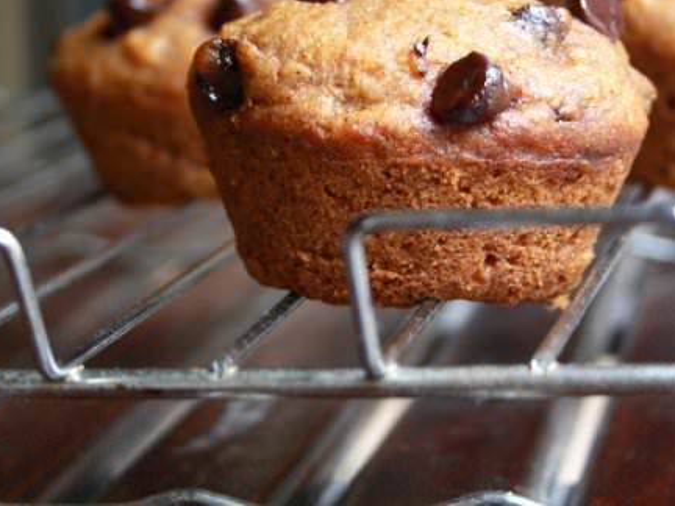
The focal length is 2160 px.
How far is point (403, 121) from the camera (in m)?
0.248
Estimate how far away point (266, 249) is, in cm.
27.0
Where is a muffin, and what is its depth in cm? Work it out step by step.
Location: (417, 131)
Edge pixels: (205, 138), (646, 122)
Apparent span = √((646 - 205)² + (138 - 122)²) = 441 px
Physical span ≈ 5.3 cm
Distance from the camera = focal length · physical span / apparent span = 2160 · 5.3 / 441 = 26.0 cm
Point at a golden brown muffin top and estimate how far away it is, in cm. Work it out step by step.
Location: (411, 57)
Edge pixels: (196, 57), (652, 88)
Apparent span = √((652 - 196)² + (88 - 57)²) = 457 px
Physical span ≈ 5.4 cm
Distance from the camera = focal length · physical span / apparent span = 2160 · 5.4 / 457 = 25.5 cm
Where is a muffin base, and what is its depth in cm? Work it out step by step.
Location: (405, 264)
Edge pixels: (224, 202), (596, 236)
Apparent span = √((596 - 224)² + (236 - 202)²) = 374 px
Physical span ≈ 4.5 cm
Distance from the camera = focal length · physical span / apparent span = 2160 · 4.5 / 374 = 26.0 cm
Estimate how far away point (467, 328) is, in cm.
32.3
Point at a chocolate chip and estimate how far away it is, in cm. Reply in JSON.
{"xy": [469, 92], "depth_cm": 24.4}
